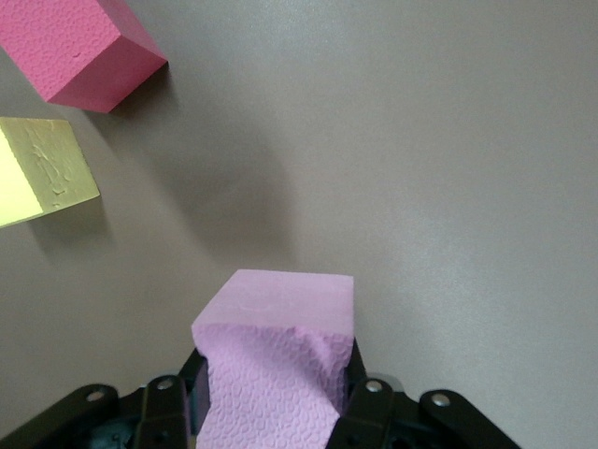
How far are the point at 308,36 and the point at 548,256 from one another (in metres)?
0.241

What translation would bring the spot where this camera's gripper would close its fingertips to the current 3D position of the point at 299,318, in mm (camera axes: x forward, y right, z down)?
(-32, 9, -30)

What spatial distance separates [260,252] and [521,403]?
10.11 inches

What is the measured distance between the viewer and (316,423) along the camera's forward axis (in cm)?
12.7

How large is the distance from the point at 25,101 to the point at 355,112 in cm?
24.1

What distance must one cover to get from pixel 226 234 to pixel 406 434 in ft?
0.673

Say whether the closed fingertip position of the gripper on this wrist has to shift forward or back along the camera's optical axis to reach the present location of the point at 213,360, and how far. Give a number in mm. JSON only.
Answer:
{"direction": "back", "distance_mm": 35}

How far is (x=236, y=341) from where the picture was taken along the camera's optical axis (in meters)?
0.127

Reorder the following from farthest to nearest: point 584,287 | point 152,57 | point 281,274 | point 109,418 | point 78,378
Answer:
point 78,378, point 584,287, point 152,57, point 281,274, point 109,418

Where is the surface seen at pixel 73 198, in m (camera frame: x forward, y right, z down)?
(0.247, -0.157, -0.020)

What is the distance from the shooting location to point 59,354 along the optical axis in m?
0.312

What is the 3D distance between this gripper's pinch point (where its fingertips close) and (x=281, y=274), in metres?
0.043

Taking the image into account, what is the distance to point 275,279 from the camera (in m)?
0.174

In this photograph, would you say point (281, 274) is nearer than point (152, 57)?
Yes

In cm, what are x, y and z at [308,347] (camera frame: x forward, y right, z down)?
(12.4, 0.2, 4.1)

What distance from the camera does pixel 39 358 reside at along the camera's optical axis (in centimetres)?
31.4

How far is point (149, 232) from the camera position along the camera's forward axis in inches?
11.14

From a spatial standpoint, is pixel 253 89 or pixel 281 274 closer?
pixel 281 274

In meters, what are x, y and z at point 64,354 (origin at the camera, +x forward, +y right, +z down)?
(0.312, -0.207, 0.110)

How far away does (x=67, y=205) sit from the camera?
241mm

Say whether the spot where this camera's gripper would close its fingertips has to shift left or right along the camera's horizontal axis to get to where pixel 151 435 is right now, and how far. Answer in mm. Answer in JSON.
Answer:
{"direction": "left", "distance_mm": 25}

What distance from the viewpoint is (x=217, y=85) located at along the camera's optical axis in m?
0.256

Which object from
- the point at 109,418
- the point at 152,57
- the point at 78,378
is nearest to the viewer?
the point at 109,418

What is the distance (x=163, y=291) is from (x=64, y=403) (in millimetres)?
196

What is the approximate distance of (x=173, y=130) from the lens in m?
0.264

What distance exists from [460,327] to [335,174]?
0.160 metres

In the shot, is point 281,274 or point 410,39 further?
point 410,39
